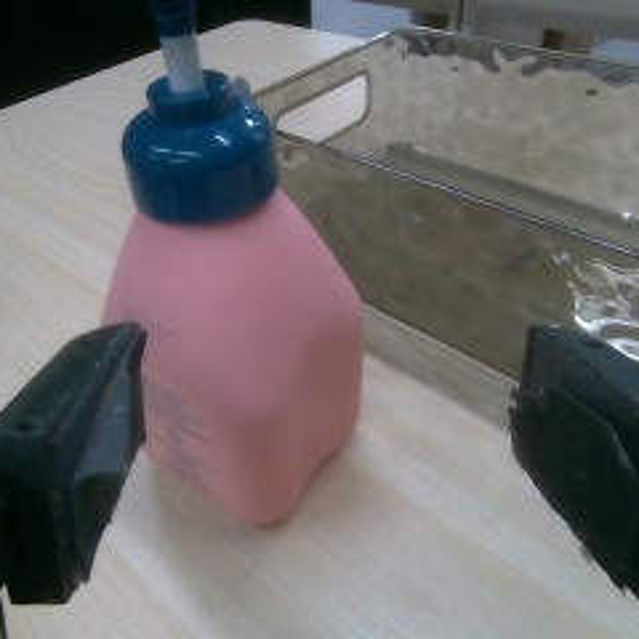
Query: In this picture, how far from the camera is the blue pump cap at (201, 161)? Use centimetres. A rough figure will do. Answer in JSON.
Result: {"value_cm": 13}
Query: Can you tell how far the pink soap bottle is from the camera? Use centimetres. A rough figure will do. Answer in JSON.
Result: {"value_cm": 14}
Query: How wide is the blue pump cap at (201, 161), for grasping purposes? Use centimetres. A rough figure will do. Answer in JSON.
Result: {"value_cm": 3}
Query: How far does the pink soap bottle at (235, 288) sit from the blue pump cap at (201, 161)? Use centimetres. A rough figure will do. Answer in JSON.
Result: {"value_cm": 3}
